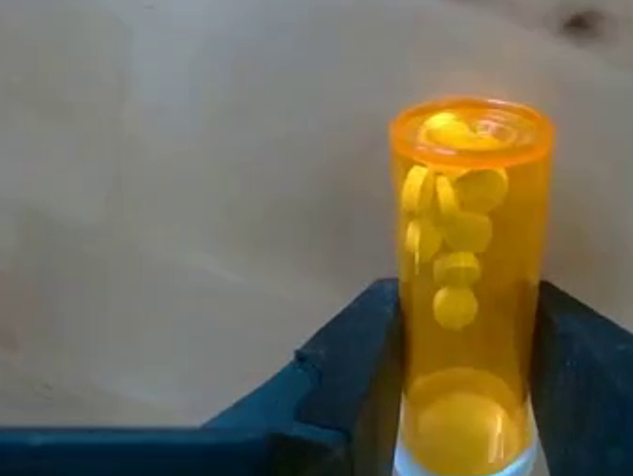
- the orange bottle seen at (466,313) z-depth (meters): 0.09
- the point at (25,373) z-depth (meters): 0.16
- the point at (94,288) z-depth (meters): 0.13
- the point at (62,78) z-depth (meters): 0.11
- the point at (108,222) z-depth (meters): 0.12
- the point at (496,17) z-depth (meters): 0.08
